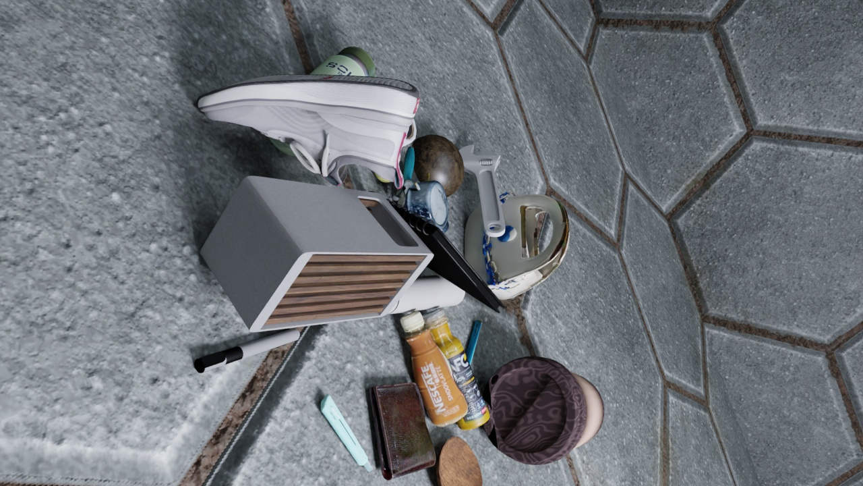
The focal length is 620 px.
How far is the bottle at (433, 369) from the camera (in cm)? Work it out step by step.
Edges: (404, 314), (453, 423)
True span ≈ 17.5 cm
Span in pixels = √((453 − 404)² + (423 − 314)²) = 120 px
Depth = focal length × true span ÷ span in pixels = 620 × 17.5 ÷ 120 = 90.4 cm
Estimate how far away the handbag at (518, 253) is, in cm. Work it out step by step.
Edges: (507, 192), (506, 300)
True span ≈ 19.3 cm
Span in pixels = √((507 − 506)² + (300 − 192)²) = 108 px
Depth = focal length × true span ÷ span in pixels = 620 × 19.3 ÷ 108 = 110.8 cm
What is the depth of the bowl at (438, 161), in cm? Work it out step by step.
Edges: (446, 138), (446, 196)
True span ≈ 10.6 cm
Span in pixels = 196 − 138 = 58 px
Depth = focal length × true span ÷ span in pixels = 620 × 10.6 ÷ 58 = 113.3 cm
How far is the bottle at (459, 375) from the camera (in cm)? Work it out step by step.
Edges: (438, 308), (476, 428)
True span ≈ 19.6 cm
Span in pixels = √((476 − 438)² + (428 − 308)²) = 126 px
Depth = focal length × true span ÷ span in pixels = 620 × 19.6 ÷ 126 = 96.4 cm
